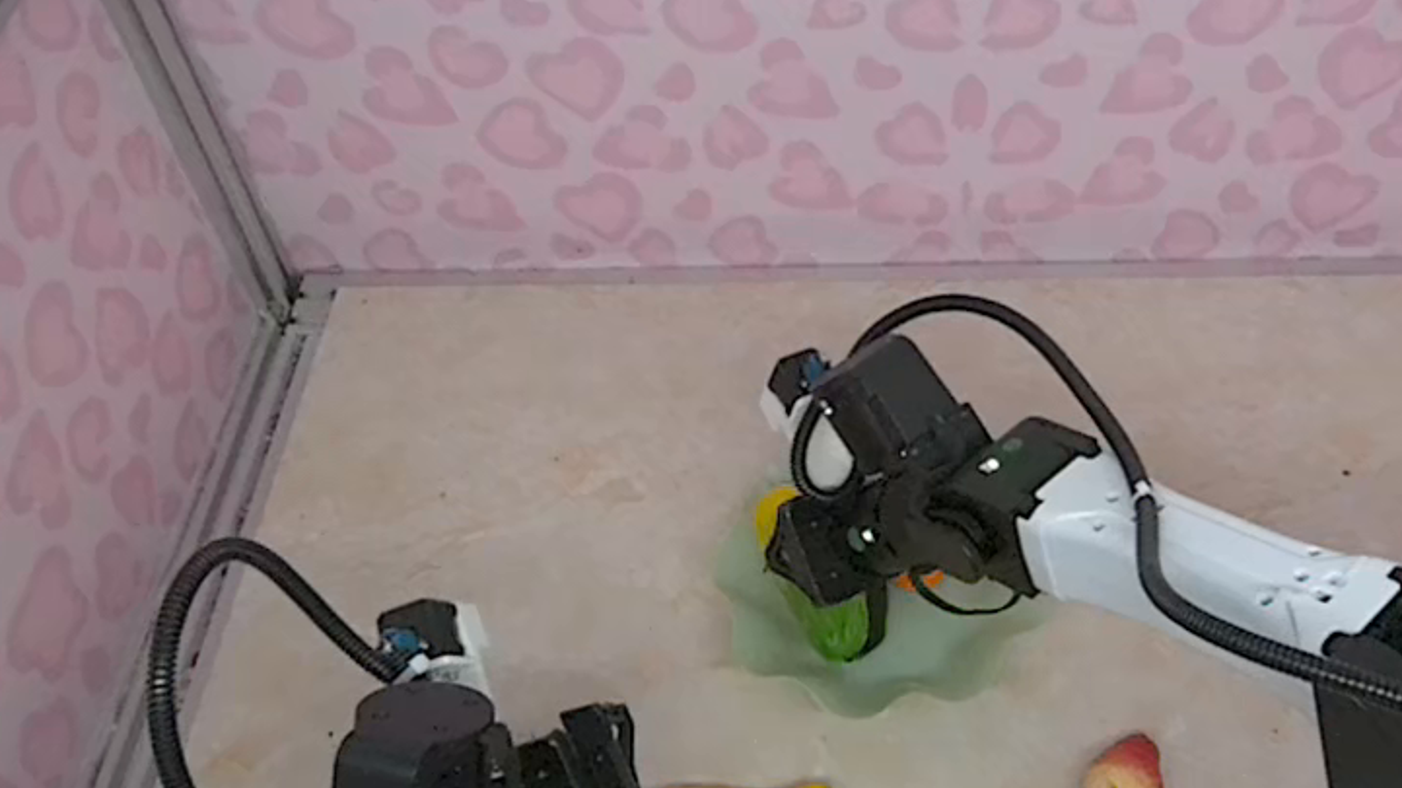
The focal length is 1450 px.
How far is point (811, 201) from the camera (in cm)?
121.2
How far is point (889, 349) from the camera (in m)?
0.765
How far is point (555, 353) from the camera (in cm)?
119.8
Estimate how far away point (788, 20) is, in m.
1.087
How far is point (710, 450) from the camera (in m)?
1.119
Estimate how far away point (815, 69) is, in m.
1.118
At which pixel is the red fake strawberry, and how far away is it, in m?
(1122, 785), 0.890 m
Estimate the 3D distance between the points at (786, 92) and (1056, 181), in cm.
23.8
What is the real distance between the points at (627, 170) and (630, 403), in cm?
19.4
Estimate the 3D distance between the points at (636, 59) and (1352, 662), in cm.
75.6
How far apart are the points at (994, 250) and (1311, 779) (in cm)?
52.4
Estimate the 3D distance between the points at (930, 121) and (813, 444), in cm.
40.8
